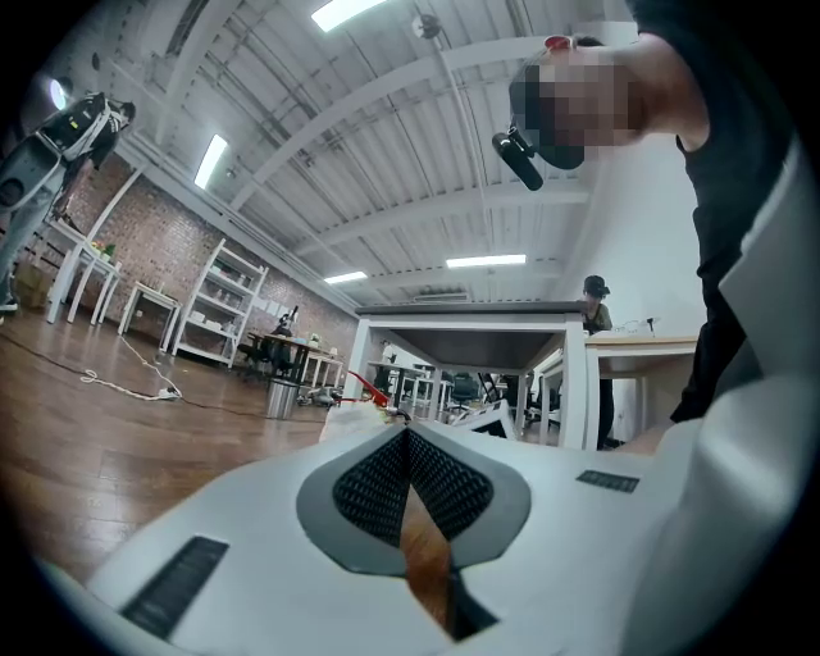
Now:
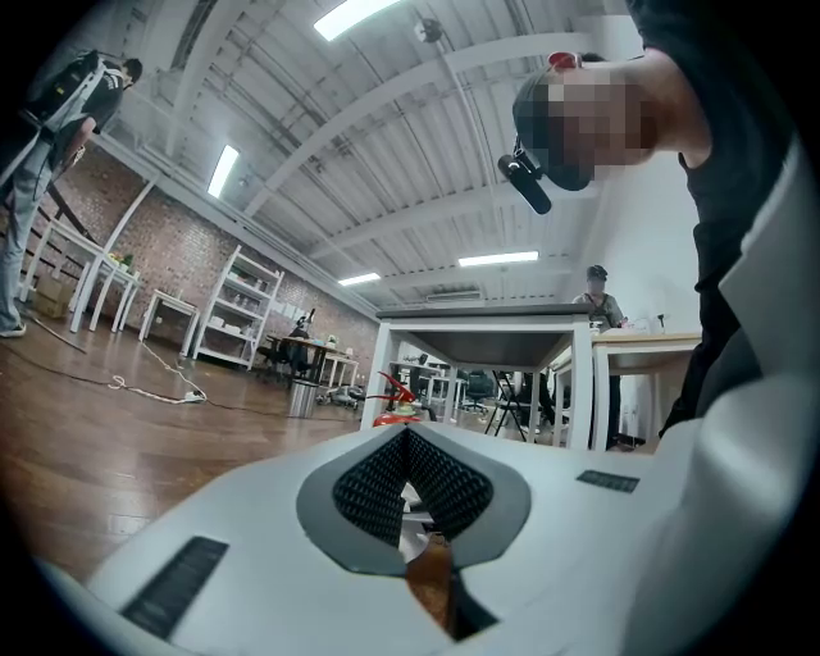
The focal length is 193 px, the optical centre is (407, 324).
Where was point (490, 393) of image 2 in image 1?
[475, 396]
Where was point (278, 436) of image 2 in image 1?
[254, 437]
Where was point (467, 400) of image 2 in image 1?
[451, 402]
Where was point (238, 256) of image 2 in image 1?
[222, 250]
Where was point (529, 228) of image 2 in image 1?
[518, 231]
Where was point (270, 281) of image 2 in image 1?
[254, 276]
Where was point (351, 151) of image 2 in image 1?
[341, 146]
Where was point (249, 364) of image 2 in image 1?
[229, 362]
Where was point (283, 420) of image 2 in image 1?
[261, 421]
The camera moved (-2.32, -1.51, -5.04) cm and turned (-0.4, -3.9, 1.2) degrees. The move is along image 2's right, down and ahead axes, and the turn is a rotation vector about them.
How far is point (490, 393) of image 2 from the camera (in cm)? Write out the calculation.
In image 1: (475, 396)
Lens distortion: small
With the camera's turn undone = (475, 396) rotated by (0.4, 3.9, -1.2) degrees = (491, 395)
Disparity in y = 395 − 393 = 2 px, too small to triangulate
Depth by eye ≈ 476.9 cm
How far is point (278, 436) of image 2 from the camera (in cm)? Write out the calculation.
In image 1: (254, 437)
Lens distortion: too large to triangulate
Depth by eye ≈ 92.6 cm
